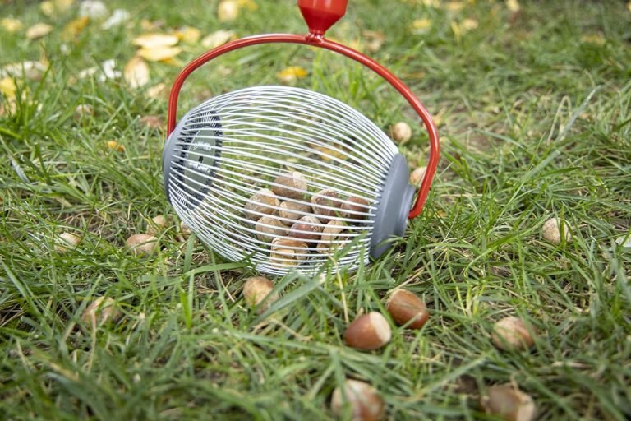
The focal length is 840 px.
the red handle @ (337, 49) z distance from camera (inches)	19.5
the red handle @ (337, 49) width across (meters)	0.144
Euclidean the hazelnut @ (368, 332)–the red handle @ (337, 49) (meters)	0.165
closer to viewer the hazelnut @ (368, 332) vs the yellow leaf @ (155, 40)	hazelnut
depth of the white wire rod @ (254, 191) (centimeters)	51.7
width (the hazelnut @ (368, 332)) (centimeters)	2.0
